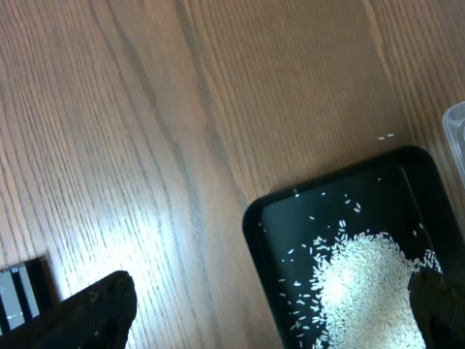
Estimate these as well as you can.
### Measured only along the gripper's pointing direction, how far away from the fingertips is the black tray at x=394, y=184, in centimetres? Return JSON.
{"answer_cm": 21.5}

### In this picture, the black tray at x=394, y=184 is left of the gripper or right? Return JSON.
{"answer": "right"}

